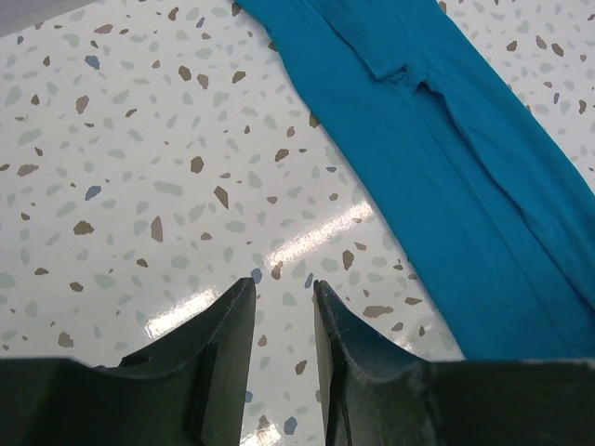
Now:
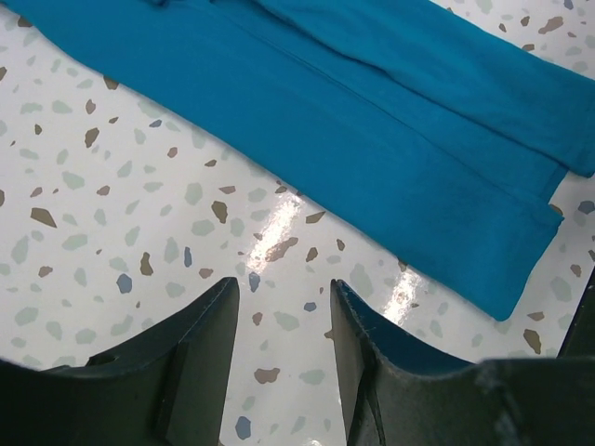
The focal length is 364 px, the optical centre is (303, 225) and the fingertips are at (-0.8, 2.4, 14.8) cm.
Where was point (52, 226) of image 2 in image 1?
[225, 206]
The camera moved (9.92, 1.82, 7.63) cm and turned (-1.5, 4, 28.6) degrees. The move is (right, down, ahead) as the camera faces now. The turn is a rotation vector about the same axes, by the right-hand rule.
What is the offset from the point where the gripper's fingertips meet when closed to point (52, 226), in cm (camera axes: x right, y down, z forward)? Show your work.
Match in image 1: (225, 206)
Lens distortion: small
With the camera's turn undone = (225, 206) rotated by (1.5, -4, -28.6) degrees = (197, 243)
Disparity in x = 197 - 52 = 145 px
Pixels from centre = 197 - 303 = -106 px
Depth = (focal length * move right - pixels from centre * move ahead) / disparity = (364 * 9.92 - (-106) * 7.63) / 145 = (3610.88 - (-808.78)) / 145 = 4419.66 / 145 = 30.5 cm
Right of the camera ≈ -21.4 cm
Down from the camera ≈ 0.0 cm
Offset = (right, down, depth) - fingertips = (-21.4, 0.0, 30.5) - (-0.8, 2.4, 14.8) = (-20.6, -2.4, 15.7) cm
Between the fingers? no
